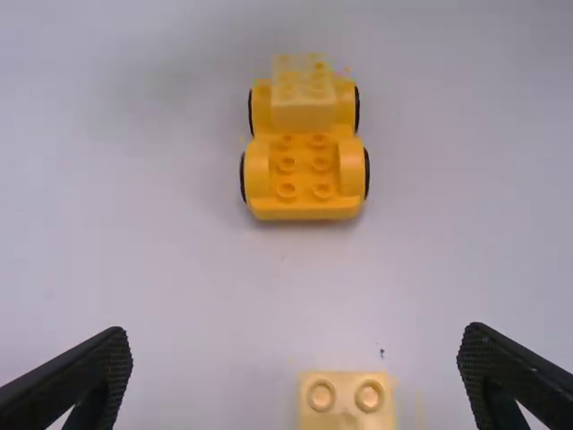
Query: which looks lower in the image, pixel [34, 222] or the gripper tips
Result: the gripper tips
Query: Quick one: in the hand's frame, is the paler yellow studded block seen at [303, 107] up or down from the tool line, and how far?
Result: up by 46 mm
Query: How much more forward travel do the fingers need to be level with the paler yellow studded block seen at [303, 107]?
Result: ~107 mm
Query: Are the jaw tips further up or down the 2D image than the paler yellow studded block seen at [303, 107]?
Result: down
